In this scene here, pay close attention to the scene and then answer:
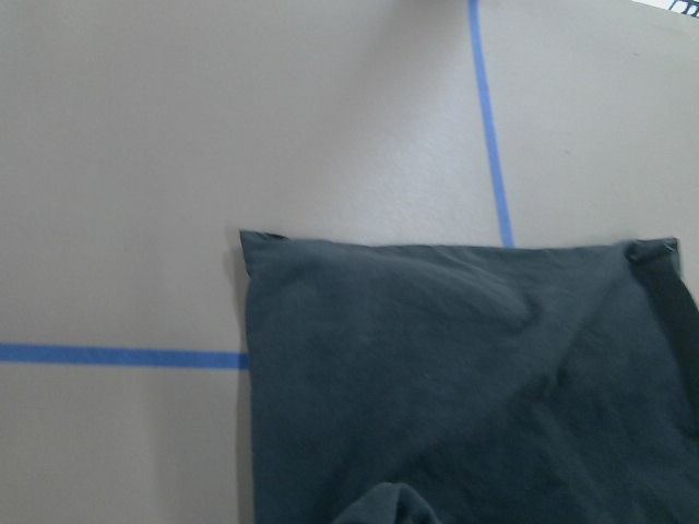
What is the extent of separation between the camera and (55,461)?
0.851 ft

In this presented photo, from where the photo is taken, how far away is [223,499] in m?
0.27

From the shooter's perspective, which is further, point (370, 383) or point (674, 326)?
point (674, 326)

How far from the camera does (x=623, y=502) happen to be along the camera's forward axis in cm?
32.2

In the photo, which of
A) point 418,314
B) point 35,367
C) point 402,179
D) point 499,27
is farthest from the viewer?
point 499,27

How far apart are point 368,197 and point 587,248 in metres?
0.17

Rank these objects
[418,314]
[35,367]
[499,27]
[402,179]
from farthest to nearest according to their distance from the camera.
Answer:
[499,27] > [402,179] > [418,314] > [35,367]

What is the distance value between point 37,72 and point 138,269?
15.5 cm

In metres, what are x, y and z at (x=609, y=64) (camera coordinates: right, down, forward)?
(0.253, -0.195, 0.492)

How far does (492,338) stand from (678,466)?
0.16 metres

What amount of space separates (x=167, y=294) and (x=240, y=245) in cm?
5.4

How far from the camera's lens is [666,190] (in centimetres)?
44.9

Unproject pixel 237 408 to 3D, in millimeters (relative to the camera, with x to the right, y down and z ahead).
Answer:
(-65, 83, 292)

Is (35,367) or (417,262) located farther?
(417,262)

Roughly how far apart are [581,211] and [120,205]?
1.132ft

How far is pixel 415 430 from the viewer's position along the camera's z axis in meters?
0.30

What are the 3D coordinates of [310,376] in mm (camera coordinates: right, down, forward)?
(-23, 66, 303)

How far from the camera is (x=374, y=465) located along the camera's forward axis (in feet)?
0.96

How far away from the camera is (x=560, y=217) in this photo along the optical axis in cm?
40.5

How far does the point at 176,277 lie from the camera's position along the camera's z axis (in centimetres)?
31.0

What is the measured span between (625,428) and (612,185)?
20.5cm

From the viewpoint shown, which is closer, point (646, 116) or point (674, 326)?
point (674, 326)

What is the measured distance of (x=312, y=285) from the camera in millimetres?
322
